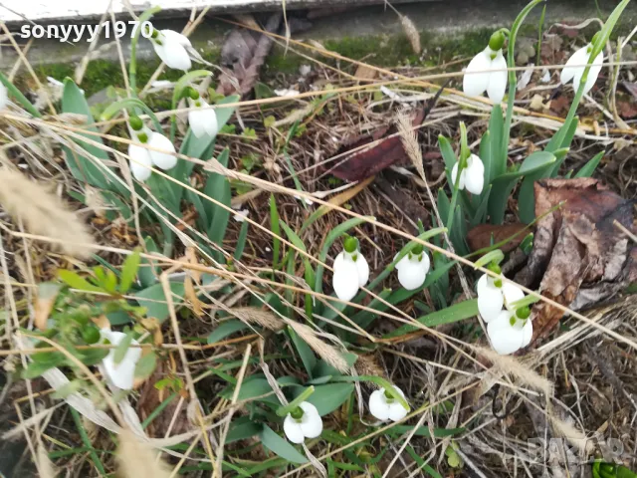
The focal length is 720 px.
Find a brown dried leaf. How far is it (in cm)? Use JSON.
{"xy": [576, 248], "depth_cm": 31.4}
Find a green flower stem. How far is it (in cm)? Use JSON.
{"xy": [460, 169], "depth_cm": 29.6}
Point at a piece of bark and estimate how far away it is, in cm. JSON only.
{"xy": [496, 235], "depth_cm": 33.2}
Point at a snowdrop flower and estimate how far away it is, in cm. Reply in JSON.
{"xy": [488, 71], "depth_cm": 29.7}
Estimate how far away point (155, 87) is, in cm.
38.3
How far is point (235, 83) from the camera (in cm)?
39.4
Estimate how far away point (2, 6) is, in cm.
37.8
